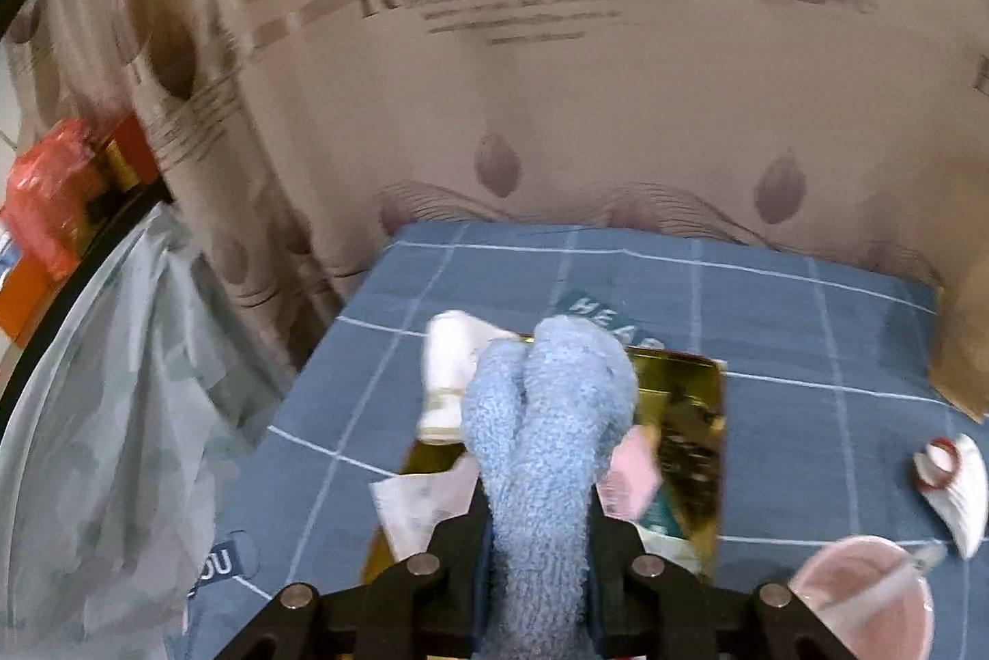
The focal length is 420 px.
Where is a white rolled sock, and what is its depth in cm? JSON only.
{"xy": [450, 372], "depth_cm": 24.0}
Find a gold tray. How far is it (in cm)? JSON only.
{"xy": [685, 441], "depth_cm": 22.2}
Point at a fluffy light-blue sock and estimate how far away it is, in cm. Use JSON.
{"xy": [549, 447], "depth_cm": 9.1}
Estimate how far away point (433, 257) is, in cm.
42.5
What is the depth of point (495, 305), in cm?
37.3
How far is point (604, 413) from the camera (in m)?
0.101
